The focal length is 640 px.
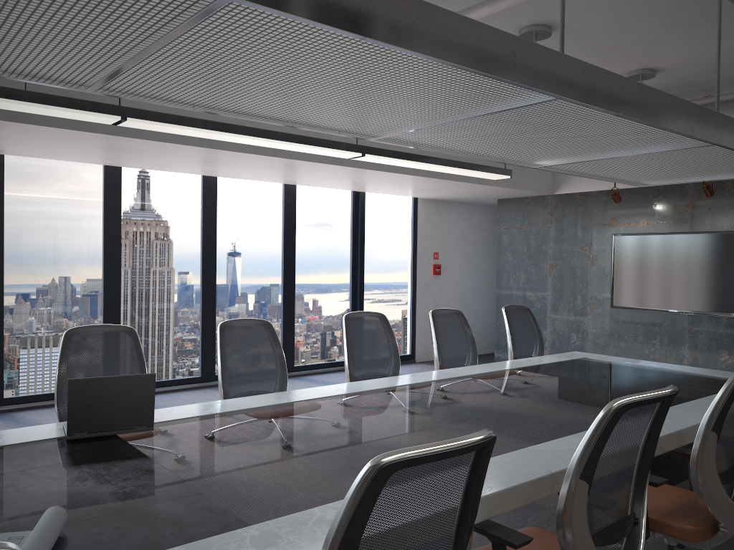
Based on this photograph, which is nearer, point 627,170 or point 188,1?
point 188,1

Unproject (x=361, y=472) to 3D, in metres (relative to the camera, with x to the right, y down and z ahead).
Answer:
(-0.01, 0.42, 1.34)

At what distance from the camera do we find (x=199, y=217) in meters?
7.67

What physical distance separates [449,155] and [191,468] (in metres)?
5.81

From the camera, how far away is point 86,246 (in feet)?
22.5

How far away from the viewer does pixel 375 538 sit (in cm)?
149

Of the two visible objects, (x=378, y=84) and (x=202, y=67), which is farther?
(x=378, y=84)

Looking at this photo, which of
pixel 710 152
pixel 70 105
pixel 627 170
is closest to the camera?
pixel 70 105

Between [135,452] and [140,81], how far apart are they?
5.16 ft

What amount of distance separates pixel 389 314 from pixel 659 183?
467 cm

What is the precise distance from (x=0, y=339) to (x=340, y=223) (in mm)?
4445

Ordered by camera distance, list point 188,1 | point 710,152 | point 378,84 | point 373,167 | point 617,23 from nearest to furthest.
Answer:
point 188,1 < point 378,84 < point 710,152 < point 617,23 < point 373,167

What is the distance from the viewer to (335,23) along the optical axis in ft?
6.64

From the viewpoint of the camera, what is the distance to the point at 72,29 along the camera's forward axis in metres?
2.12

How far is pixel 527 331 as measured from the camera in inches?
233

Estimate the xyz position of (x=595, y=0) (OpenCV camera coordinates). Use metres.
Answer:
(1.55, -1.87, 4.31)

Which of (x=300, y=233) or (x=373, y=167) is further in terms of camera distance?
(x=300, y=233)

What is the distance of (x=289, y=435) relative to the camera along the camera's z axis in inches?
116

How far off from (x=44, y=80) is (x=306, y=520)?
2.12 meters

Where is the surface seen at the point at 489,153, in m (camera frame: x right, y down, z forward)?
(0.85, -0.84, 4.40)

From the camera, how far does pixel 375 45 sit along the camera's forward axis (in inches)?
88.0

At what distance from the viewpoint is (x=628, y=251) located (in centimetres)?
796

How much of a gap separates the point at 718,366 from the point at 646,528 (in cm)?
531
